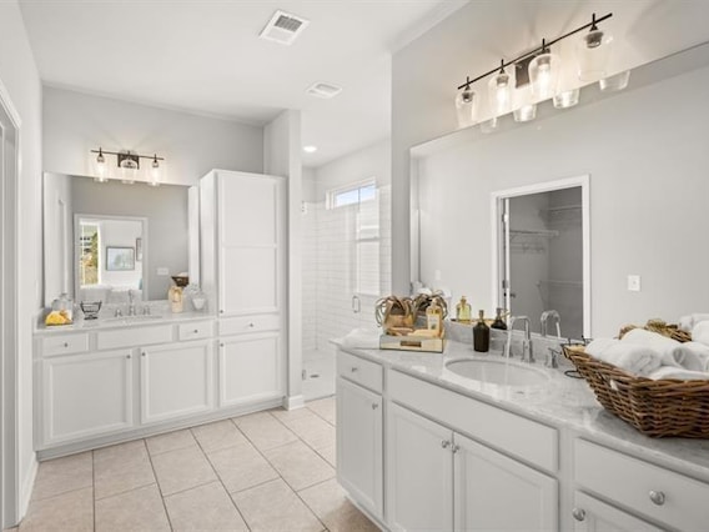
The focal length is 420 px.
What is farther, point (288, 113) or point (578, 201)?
point (288, 113)

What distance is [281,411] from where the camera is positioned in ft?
12.6

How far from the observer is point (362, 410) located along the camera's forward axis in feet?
6.95

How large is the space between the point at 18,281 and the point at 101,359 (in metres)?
1.10

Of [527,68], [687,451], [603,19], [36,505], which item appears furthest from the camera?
[36,505]

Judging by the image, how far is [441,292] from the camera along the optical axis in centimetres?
244

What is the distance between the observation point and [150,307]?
373cm

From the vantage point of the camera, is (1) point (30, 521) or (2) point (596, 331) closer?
(2) point (596, 331)

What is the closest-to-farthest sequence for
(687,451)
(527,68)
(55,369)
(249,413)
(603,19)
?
1. (687,451)
2. (603,19)
3. (527,68)
4. (55,369)
5. (249,413)

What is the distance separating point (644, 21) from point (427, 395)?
1.66 m

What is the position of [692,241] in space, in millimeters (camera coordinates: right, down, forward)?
(1157, -84, 1413)

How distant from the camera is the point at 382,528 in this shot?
2053mm

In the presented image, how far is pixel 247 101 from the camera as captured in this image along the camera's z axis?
3.72 meters

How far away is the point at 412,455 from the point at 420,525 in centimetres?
28

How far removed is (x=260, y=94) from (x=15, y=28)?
65.0 inches

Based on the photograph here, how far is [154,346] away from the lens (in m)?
3.35

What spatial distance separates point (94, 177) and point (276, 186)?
4.88ft

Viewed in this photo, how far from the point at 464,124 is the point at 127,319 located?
2970 millimetres

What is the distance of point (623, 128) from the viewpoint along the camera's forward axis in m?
1.60

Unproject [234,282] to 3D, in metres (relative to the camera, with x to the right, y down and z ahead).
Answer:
(-1.05, 0.15, 3.67)

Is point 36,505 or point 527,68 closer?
point 527,68

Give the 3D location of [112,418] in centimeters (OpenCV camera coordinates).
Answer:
(-181, 115, 318)

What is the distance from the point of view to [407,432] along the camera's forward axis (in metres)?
1.83
